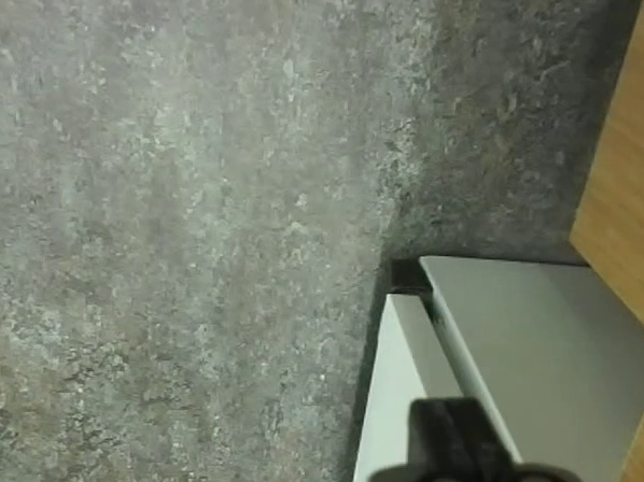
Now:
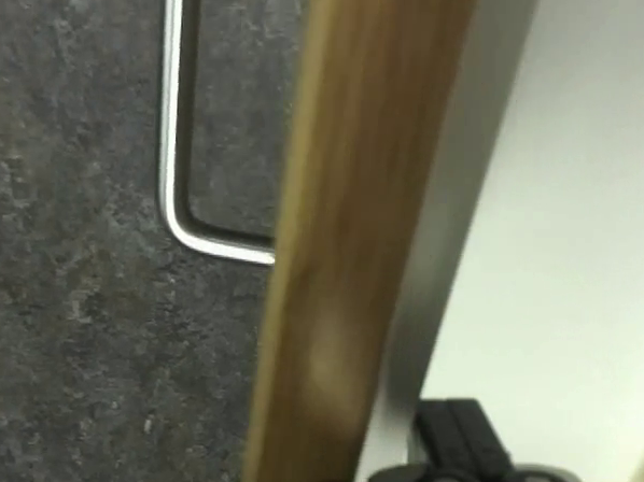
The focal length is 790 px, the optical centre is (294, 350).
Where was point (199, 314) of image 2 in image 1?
[111, 422]
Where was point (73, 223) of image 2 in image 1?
out of view
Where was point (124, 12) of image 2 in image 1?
[11, 133]
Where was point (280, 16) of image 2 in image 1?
[169, 130]
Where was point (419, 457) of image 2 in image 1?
on the gripper
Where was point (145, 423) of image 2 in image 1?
out of view
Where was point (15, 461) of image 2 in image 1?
out of view
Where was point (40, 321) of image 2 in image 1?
out of view
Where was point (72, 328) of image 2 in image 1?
out of view
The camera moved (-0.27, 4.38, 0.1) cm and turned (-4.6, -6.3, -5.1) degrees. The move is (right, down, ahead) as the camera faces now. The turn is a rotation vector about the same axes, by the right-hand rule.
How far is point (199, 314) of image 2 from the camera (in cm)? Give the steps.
Match in image 1: (111, 422)
Lens distortion: small
With the camera's turn undone = (111, 422) rotated by (4.6, 6.3, 5.1) degrees = (198, 345)
Disparity in y = 345 − 314 = 31 px
Pixels from centre = 345 − 350 = -5 px
Depth = (focal length × move down − pixels from centre × move ahead) / disparity = (790 × 4.38 − (-5) × 0.1) / 31 = (3460.2 − (-0.5)) / 31 = 3460.7 / 31 = 111.6 cm
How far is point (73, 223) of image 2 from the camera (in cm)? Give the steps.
Match in image 1: out of view, so can't triangulate
Depth ≈ 107.4 cm
